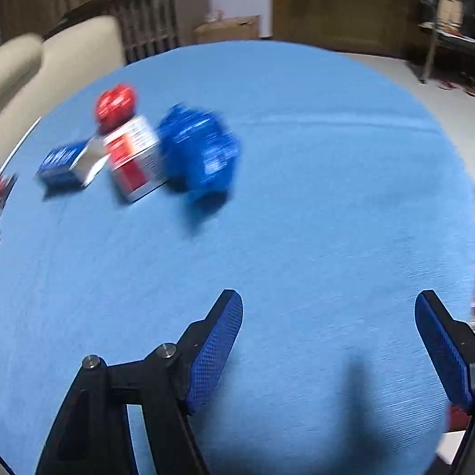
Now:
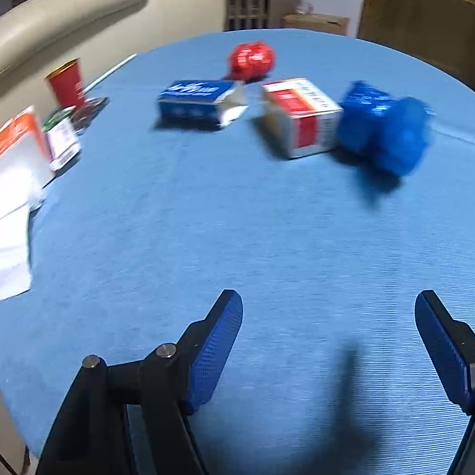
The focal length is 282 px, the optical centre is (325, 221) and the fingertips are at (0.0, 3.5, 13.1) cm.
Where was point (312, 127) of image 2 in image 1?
[137, 169]
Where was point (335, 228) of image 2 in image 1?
[156, 265]
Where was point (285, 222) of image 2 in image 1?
[122, 268]
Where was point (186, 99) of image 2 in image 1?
[54, 169]
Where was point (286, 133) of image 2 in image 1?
[121, 181]
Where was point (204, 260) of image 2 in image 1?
[71, 315]
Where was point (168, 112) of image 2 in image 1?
[48, 183]
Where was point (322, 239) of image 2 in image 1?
[145, 279]
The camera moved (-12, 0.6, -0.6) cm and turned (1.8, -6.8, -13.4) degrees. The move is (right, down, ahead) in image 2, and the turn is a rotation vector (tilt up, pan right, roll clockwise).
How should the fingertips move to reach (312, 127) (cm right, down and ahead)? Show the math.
Match in image 1: (137, 169)
Lens distortion: too large to triangulate
Depth by eye ≈ 23.6 cm
Right of the camera ≈ -1.1 cm
Down from the camera ≈ -8.1 cm
Offset = (right, down, depth) - fingertips = (-1.1, -8.1, 23.6) - (0.0, 3.5, 13.1) = (-1.1, -11.6, 10.5) cm
Is that point where the fingertips would close? no
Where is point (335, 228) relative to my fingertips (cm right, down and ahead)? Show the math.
Match in image 1: (156, 265)
Lens distortion: too large to triangulate
Depth by eye ≈ 21.0 cm
Right of the camera = (x - centre x) × depth / focal length = (335 - 325) × 21.0 / 282 = 0.7 cm
Down from the camera = (y - centre y) × depth / focal length = (228 - 221) × 21.0 / 282 = 0.5 cm
Offset = (right, down, depth) - fingertips = (0.7, 0.5, 21.0) - (0.0, 3.5, 13.1) = (0.7, -3.0, 7.9) cm
Is that point where the fingertips would close? no
